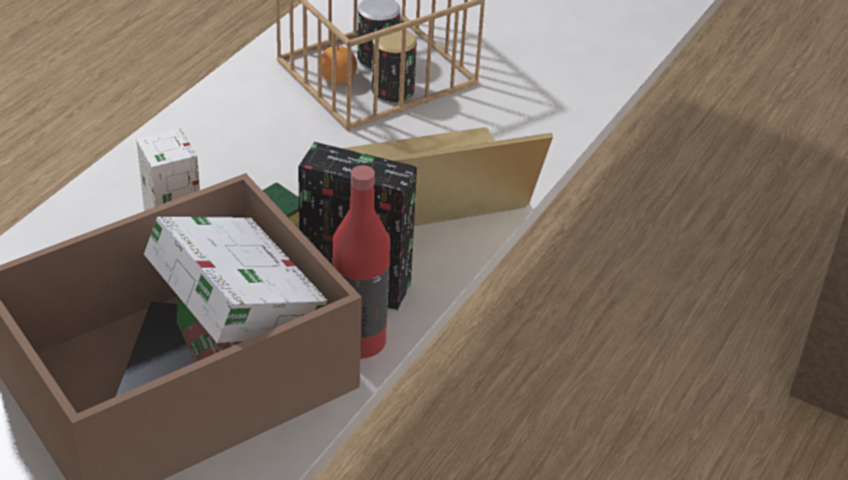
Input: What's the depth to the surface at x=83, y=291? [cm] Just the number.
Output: 198
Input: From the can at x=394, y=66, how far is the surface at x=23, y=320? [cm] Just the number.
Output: 79
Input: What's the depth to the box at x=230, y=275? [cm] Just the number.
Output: 185
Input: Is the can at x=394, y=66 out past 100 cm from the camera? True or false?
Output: true
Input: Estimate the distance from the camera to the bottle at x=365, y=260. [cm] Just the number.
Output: 190
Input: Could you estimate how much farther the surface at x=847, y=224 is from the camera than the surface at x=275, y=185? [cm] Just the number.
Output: 44
